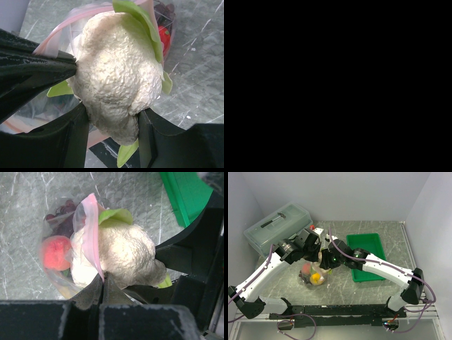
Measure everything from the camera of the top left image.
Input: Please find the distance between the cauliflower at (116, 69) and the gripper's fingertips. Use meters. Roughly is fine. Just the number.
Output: 0.06
